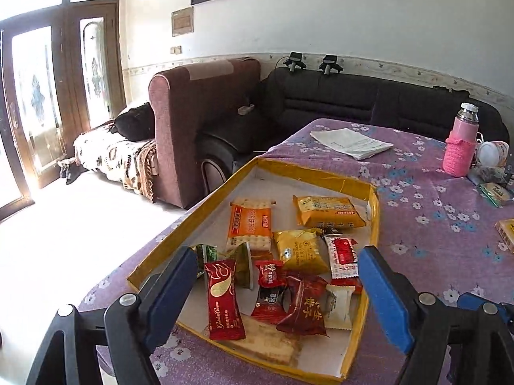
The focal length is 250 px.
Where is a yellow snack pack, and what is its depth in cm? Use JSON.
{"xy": [316, 212], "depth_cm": 33.9}
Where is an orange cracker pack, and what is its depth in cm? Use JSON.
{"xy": [250, 216], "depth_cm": 33.6}
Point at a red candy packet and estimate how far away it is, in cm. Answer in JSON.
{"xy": [224, 317], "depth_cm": 20.2}
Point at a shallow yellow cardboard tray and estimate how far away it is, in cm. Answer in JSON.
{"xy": [325, 366], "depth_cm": 17.8}
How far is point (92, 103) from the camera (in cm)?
227.4
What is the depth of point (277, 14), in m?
1.632
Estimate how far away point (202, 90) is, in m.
1.353
